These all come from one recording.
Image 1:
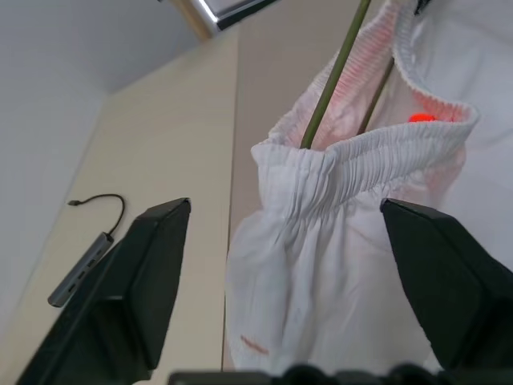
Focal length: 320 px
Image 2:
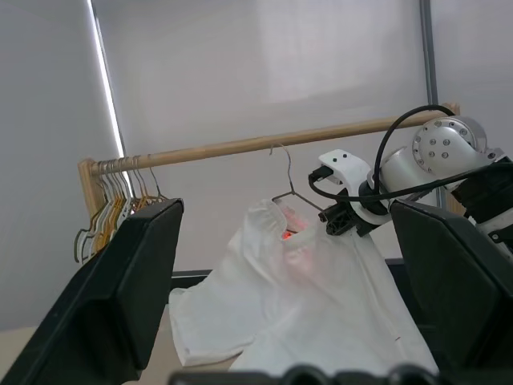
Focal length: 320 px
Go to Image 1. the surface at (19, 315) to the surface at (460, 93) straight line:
67.4 cm
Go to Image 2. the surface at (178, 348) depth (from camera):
48.5 cm
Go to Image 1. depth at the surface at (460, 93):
32.4 cm
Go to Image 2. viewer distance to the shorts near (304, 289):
48.3 cm
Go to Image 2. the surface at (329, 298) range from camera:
46.0 cm
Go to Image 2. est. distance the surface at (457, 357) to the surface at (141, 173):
71.4 cm
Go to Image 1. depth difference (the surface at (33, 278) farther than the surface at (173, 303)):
43.7 cm
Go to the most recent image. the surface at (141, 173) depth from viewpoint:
71.1 cm
